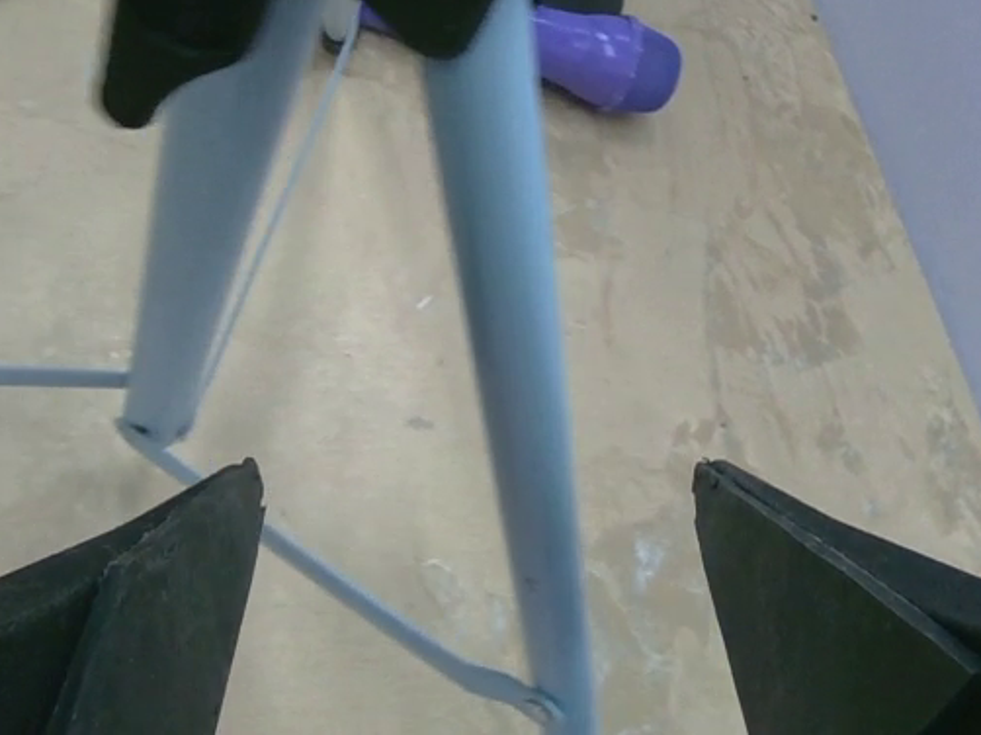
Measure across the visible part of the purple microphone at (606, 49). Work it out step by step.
Physical size ≈ 4.7 cm
Endpoints: (599, 109), (610, 16)
Size in the image = √((610 − 599)² + (109 − 16)²) = 94 px
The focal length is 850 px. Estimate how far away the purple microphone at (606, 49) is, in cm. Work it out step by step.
Distance from the camera = focal length × physical size ÷ size in the image = 850 × 4.7 ÷ 94 = 42.5 cm
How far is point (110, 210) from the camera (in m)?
0.322
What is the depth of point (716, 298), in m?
0.429
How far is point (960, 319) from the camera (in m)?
0.487
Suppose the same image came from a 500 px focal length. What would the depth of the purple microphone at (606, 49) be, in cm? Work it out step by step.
Distance from the camera = focal length × physical size ÷ size in the image = 500 × 4.7 ÷ 94 = 25.0 cm
